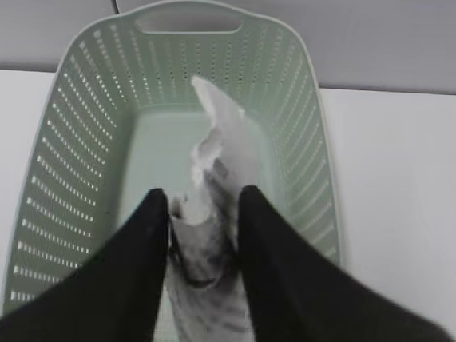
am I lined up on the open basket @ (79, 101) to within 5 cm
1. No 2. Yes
1
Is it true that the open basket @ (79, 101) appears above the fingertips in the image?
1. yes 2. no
1
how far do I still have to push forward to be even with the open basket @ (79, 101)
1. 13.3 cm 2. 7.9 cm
1
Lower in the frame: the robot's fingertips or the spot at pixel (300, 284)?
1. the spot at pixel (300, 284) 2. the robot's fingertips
1
